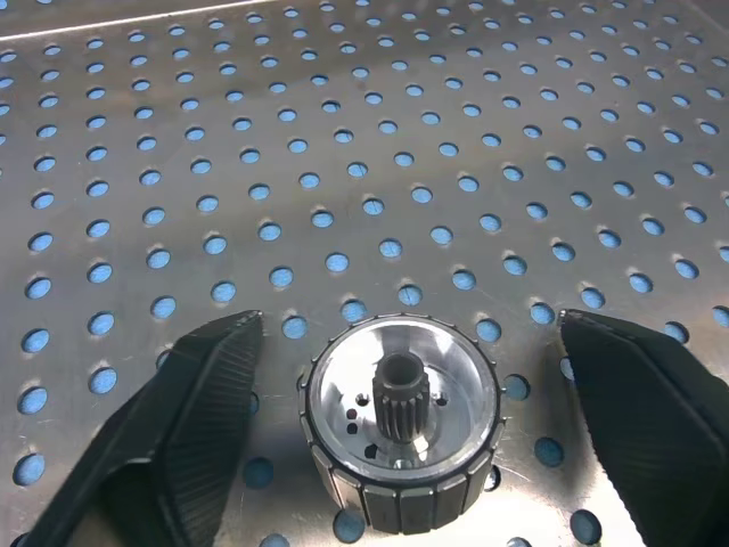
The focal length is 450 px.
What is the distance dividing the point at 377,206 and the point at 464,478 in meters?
0.08

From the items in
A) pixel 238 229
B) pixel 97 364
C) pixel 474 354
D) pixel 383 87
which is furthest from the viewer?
pixel 383 87

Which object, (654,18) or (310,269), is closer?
(310,269)

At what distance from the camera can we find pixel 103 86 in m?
0.16

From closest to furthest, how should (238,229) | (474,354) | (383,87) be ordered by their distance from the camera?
(474,354)
(238,229)
(383,87)

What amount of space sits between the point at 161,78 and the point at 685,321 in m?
0.18

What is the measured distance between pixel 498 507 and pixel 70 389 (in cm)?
9.8

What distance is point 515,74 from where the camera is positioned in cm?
17.0

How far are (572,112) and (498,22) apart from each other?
6.1 centimetres

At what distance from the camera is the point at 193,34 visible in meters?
0.18

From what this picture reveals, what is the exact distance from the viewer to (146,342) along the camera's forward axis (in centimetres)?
11.0

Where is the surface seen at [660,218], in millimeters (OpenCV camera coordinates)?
(90, -16, 133)

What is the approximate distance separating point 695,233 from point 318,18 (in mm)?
159

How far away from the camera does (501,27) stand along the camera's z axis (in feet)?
0.61

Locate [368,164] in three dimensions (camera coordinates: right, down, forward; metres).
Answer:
(0.003, -0.034, 0.141)

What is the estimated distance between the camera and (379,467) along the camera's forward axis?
8.0cm

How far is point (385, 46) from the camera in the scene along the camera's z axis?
0.18m

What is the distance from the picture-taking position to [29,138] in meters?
0.15

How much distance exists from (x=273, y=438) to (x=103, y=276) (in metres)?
0.07

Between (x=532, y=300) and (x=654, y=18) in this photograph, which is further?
(x=654, y=18)

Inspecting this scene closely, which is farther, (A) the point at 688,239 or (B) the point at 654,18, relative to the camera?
(B) the point at 654,18

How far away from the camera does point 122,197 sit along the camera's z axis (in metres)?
0.13

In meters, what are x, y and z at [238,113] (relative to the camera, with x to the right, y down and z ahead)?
(-0.041, -0.055, 0.154)
